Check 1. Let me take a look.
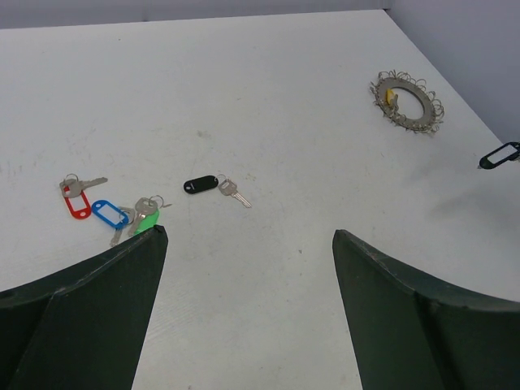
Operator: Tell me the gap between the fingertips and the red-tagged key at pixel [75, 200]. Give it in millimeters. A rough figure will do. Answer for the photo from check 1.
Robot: 314 mm.
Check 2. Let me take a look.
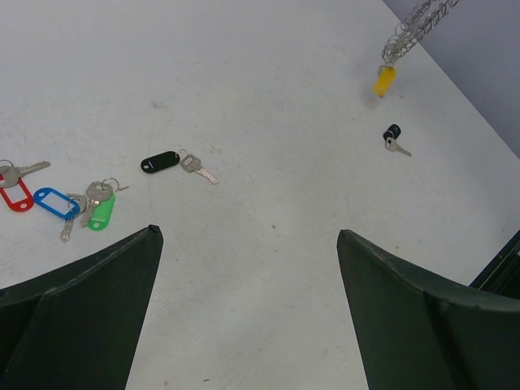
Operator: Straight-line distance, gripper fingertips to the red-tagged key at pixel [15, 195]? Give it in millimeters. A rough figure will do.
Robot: 302 mm.
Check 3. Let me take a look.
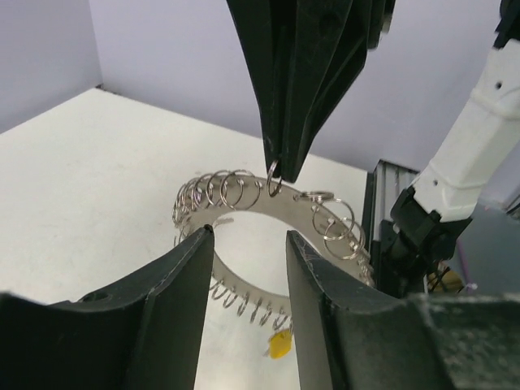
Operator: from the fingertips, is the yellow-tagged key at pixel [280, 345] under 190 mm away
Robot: No.
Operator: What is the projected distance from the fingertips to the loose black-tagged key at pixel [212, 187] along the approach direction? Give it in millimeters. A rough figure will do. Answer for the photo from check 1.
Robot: 206 mm.
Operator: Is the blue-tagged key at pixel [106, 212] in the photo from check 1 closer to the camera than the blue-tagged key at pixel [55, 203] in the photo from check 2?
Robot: No.
